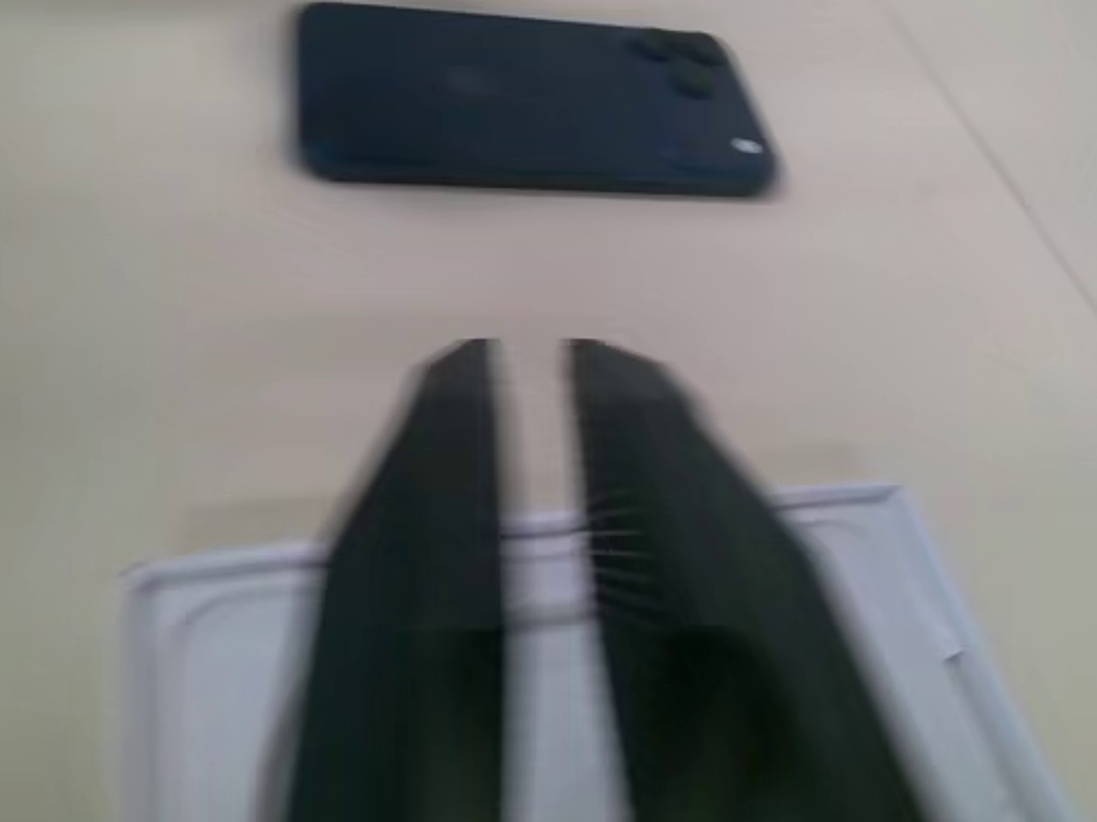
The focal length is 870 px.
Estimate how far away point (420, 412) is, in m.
0.082
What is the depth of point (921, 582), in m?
0.199
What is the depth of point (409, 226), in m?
0.241
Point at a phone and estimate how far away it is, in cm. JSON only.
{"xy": [414, 97], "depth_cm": 25.3}
